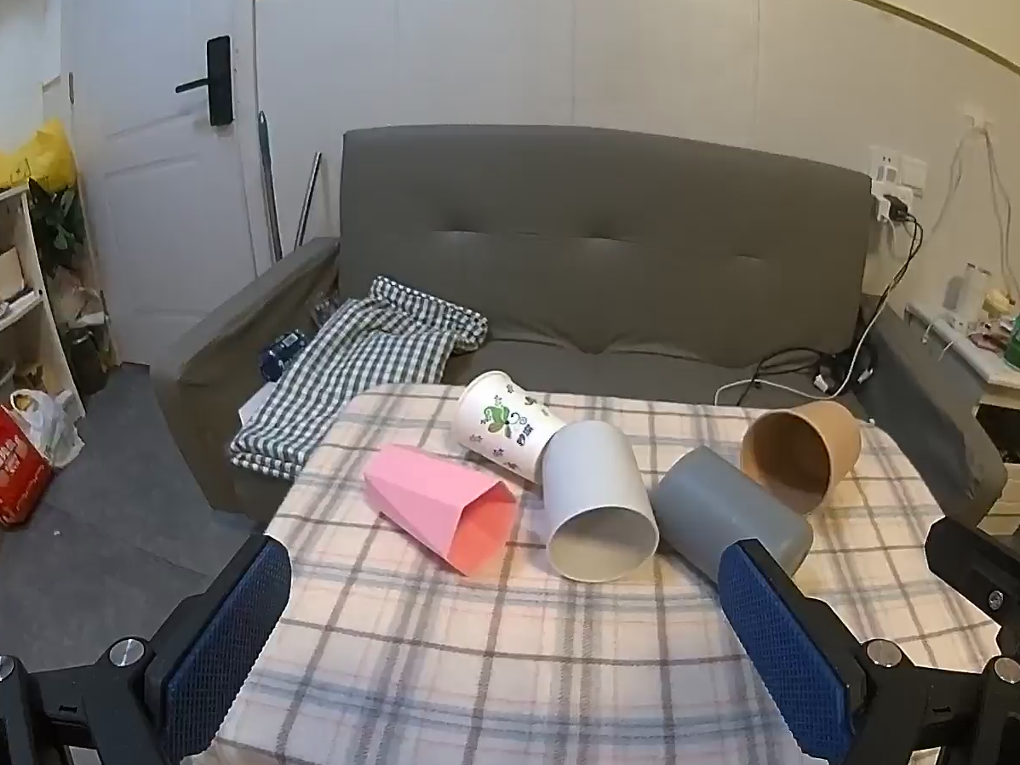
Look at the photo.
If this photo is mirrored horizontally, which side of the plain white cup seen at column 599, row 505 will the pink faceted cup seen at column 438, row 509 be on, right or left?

right

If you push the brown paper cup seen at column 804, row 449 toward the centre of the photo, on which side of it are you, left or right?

right

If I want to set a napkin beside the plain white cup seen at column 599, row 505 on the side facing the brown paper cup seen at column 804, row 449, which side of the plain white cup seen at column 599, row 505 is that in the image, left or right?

right

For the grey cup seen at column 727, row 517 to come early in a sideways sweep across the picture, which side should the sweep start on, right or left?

right

